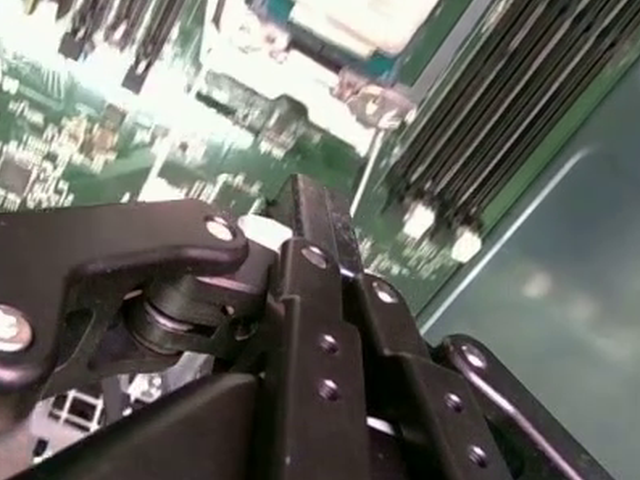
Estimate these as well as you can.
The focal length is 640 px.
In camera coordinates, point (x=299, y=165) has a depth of 9.0 in.
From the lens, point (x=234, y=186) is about 9.1 in away.
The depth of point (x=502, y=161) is 9.0 in.
